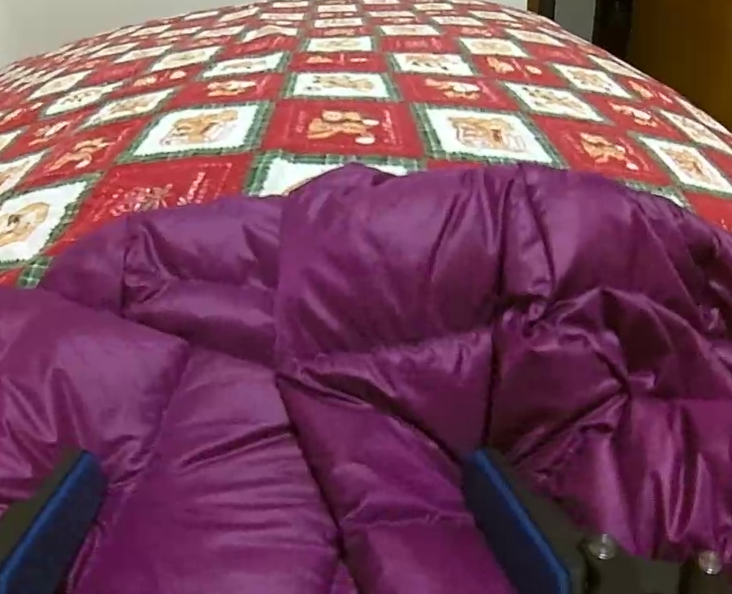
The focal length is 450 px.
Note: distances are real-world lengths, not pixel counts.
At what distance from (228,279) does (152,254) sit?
0.032 metres

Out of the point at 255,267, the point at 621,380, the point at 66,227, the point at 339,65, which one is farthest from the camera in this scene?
the point at 339,65

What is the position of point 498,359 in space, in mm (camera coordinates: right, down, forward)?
(38, 17, 122)

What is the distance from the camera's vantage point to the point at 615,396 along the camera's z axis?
4.46 inches

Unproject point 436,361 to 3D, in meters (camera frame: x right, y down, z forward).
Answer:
(0.020, 0.017, 0.123)

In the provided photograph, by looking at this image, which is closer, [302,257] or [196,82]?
[302,257]

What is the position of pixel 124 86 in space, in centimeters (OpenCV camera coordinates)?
(-26.2, -24.8, 41.6)

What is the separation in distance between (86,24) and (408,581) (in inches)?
87.66

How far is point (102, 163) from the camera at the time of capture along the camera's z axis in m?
0.263

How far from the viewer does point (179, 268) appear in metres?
0.145

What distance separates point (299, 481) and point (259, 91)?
34.6cm

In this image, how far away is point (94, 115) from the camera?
0.348 meters

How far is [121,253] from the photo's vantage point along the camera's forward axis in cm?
14.5

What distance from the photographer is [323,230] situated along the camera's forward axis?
0.141 metres

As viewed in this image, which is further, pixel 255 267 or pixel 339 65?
pixel 339 65

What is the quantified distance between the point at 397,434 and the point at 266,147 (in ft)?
0.690

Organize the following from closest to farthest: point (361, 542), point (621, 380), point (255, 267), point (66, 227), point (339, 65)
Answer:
point (361, 542) → point (621, 380) → point (255, 267) → point (66, 227) → point (339, 65)

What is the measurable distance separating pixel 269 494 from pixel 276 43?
1.840ft

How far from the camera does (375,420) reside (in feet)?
0.375

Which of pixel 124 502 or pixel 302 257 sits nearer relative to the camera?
pixel 124 502

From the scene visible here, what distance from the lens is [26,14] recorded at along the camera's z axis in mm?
1296

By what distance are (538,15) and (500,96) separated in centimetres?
76.5

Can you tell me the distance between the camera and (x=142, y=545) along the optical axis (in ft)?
0.268
